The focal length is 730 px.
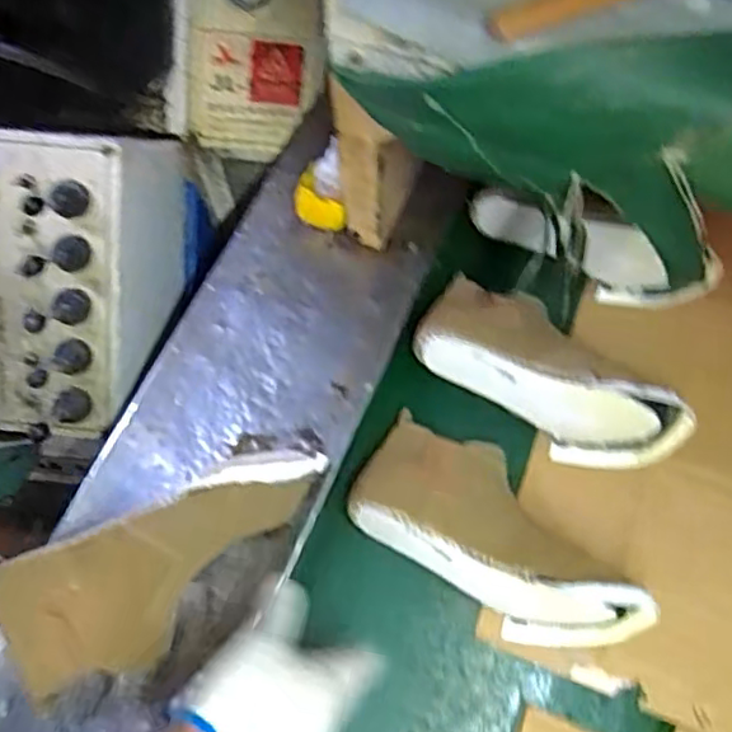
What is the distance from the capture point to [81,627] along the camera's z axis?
64.4 centimetres

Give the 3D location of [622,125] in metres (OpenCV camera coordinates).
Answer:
(0.187, -0.177, 0.508)

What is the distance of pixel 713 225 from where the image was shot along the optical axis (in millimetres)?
807

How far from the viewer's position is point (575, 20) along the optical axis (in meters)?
0.50

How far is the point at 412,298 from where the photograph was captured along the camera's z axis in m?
0.81

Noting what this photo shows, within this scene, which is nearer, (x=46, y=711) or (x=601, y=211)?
(x=46, y=711)

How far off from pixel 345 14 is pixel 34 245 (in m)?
0.46

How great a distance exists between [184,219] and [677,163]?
69.6 cm

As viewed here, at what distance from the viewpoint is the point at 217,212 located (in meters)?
1.17

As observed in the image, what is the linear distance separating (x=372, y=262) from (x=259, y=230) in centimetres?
14.1

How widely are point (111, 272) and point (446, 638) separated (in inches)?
20.79

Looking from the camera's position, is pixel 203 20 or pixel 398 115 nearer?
pixel 398 115

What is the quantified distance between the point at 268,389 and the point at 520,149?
0.37m

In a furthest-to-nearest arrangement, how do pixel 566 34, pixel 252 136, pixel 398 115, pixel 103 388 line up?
pixel 252 136 > pixel 103 388 > pixel 398 115 > pixel 566 34

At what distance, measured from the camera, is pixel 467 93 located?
0.54 meters

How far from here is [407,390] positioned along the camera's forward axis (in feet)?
2.60

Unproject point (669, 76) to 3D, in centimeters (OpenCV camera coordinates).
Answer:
(21.3, -20.4, 48.4)

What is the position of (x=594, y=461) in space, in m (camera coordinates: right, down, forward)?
(0.245, 0.101, 0.775)

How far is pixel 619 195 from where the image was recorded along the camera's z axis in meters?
0.56

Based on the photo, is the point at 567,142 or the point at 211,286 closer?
the point at 567,142

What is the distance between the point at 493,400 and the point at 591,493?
0.14 m

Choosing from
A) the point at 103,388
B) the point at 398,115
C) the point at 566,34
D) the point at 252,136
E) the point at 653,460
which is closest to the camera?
the point at 566,34

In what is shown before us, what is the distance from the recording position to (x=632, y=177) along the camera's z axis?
53.8 cm
